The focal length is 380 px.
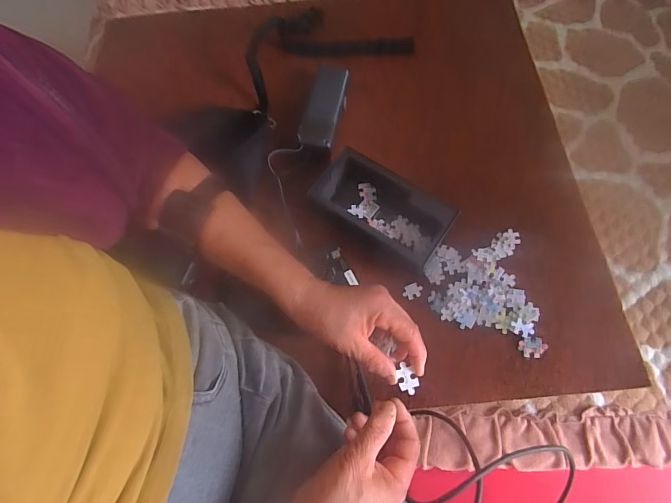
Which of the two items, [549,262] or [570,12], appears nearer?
[549,262]

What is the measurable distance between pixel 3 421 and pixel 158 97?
61.3cm

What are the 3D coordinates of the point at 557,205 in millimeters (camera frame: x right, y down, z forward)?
(299, -62, 481)

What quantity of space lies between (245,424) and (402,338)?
0.562 ft

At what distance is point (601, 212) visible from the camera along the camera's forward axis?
0.505m

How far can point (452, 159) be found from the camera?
0.582 m

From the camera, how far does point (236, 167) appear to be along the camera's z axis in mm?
525

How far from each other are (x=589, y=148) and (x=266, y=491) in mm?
622

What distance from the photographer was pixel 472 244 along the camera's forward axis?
49.4cm

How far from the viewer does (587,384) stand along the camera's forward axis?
15.36 inches

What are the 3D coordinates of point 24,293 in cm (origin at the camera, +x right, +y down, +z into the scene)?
(-14.9, 2.0, 19.5)

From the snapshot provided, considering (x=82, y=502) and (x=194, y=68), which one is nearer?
(x=82, y=502)

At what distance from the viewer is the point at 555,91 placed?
0.600 m

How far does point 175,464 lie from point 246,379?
107mm

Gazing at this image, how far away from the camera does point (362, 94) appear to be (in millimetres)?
634

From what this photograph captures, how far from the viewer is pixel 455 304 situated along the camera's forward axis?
18.47 inches

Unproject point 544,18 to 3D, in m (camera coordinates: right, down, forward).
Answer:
(0.383, -0.424, 0.654)

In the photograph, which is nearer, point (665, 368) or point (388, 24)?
point (665, 368)

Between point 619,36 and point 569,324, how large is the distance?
54.6 cm

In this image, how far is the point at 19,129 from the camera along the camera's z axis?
0.610 feet

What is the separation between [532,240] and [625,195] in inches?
6.92

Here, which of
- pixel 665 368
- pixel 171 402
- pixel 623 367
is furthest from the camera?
pixel 665 368

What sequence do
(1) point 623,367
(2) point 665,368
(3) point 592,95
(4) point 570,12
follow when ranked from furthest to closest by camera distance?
(4) point 570,12 > (3) point 592,95 > (2) point 665,368 > (1) point 623,367
